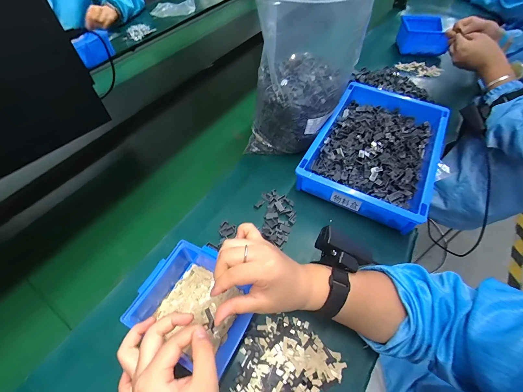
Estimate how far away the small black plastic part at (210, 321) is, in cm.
27.5
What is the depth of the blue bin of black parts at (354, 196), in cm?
50.9
